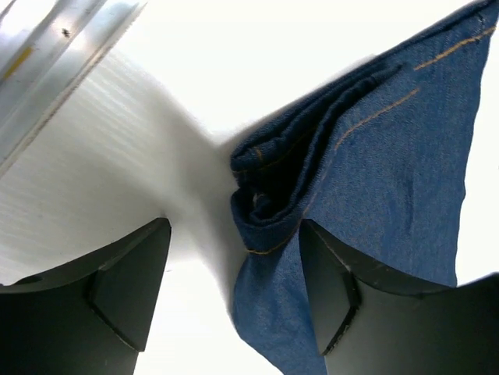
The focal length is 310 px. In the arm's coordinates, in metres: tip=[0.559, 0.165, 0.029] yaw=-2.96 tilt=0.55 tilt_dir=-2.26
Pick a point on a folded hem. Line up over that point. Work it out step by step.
Folded hem: at (273, 211)
Spot straight below the gripper: (230, 221)
Offset right in the picture ~ 0.021 m
Offset up in the picture ~ 0.004 m
Picture right, in the arm's axes = (cos(yaw), sin(yaw)) = (cos(-2.96), sin(-2.96)) = (-0.984, -0.181)
Picture up, in the arm's axes = (-sin(yaw), cos(yaw)) = (0.181, -0.984)
Move = offset right * picture right + offset up * picture up = 0.021 * (-0.984, -0.181) + 0.004 * (0.181, -0.984) = (-0.020, -0.008) m
New position = tip + move = (0.559, 0.165) + (-0.020, -0.008) = (0.539, 0.157) m
Distance to move = sqrt((-0.020)**2 + (-0.008)**2) = 0.022 m
Already lined up (within 0.02 m)? 0.022 >= 0.02, so no
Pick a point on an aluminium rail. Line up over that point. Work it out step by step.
Aluminium rail: at (54, 55)
Spot straight below the gripper: (230, 221)
Offset right in the picture ~ -0.056 m
Offset up in the picture ~ 0.078 m
Picture right, in the arm's axes = (cos(yaw), sin(yaw)) = (cos(-2.96), sin(-2.96)) = (-0.984, -0.181)
Picture up, in the arm's axes = (-sin(yaw), cos(yaw)) = (0.181, -0.984)
Move = offset right * picture right + offset up * picture up = -0.056 * (-0.984, -0.181) + 0.078 * (0.181, -0.984) = (0.069, -0.067) m
New position = tip + move = (0.559, 0.165) + (0.069, -0.067) = (0.628, 0.098) m
Distance to move = sqrt(0.069**2 + (-0.067)**2) = 0.096 m
Already lined up (within 0.02 m)? 0.096 >= 0.02, so no
